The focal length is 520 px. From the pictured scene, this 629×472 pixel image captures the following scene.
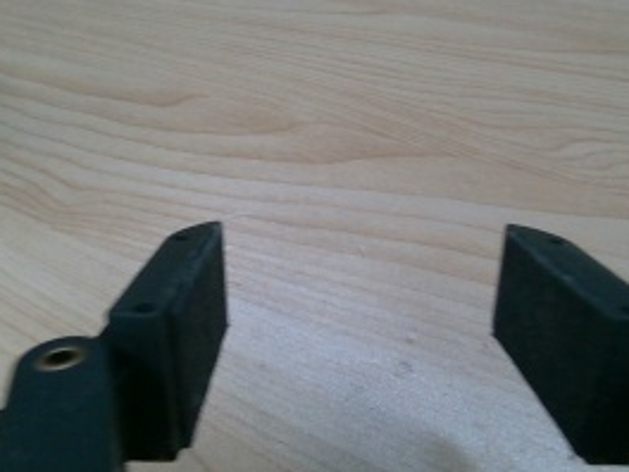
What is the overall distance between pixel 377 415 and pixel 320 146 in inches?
4.14

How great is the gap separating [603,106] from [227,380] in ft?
0.58

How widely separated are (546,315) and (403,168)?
0.11m

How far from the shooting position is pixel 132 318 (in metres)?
0.07

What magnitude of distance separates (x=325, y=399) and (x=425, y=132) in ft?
0.37

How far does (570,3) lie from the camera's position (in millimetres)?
257

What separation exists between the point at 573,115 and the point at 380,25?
104mm

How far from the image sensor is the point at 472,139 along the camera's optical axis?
193mm

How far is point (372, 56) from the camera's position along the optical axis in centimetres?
23.5

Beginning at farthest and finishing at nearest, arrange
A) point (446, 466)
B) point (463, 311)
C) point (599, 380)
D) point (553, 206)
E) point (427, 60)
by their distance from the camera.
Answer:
point (427, 60)
point (553, 206)
point (463, 311)
point (446, 466)
point (599, 380)

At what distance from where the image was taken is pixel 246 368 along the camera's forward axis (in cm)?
13.8

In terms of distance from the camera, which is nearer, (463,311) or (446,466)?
(446,466)

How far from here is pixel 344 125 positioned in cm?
20.3

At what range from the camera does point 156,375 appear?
6.7 cm

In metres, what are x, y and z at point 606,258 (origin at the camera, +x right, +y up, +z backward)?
(0.088, -0.007, -0.154)

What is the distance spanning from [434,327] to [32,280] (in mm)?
125

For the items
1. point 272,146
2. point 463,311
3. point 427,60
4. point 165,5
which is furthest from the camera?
point 165,5

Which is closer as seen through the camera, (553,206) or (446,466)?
(446,466)

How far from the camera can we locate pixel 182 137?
20.5cm

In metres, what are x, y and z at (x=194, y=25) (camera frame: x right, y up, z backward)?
(-0.062, 0.108, -0.264)

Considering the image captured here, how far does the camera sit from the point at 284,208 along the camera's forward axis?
17.6cm

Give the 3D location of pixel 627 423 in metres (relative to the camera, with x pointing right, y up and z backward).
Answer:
(0.044, -0.026, -0.071)

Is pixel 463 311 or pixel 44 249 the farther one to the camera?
pixel 44 249
